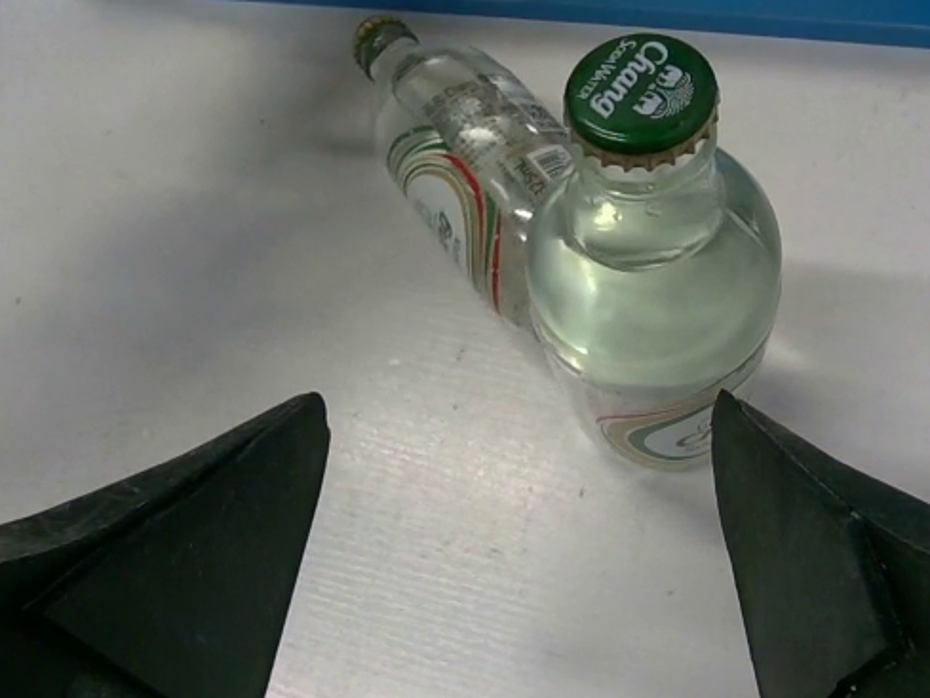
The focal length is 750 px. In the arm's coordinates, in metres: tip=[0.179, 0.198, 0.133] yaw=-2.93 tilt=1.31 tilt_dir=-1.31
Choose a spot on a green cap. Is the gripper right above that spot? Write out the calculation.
Green cap: at (643, 90)
Going straight down, the gripper lands at: (599, 526)
Gap right in the picture ≈ 0.031 m
Gap up in the picture ≈ 0.048 m
Picture right, in the arm's axes = (cos(yaw), sin(yaw)) = (cos(-2.93), sin(-2.93)) = (-0.978, -0.210)
Picture up, in the arm's axes = (-sin(yaw), cos(yaw)) = (0.210, -0.978)
Move = gap right × picture right + gap up × picture up = 0.031 × (-0.978, -0.210) + 0.048 × (0.210, -0.978) = (-0.020, -0.053) m
New position = tip + move = (0.179, 0.198) + (-0.020, -0.053) = (0.159, 0.145) m
Distance to move = √((-0.020)² + (-0.053)²) = 0.057 m
Lined up (within 0.02 m)? 0.057 ≥ 0.02, so no
